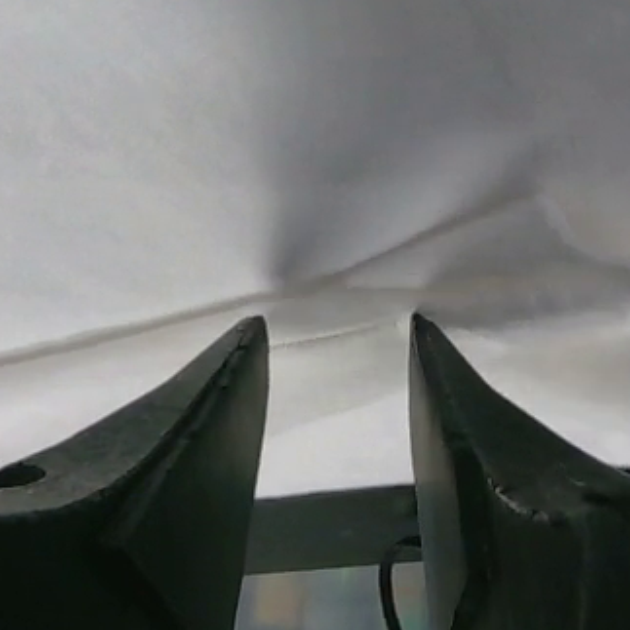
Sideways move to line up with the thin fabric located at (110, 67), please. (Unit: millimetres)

30 mm to the left

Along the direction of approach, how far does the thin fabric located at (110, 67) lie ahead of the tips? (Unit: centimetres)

Around 0.6 cm

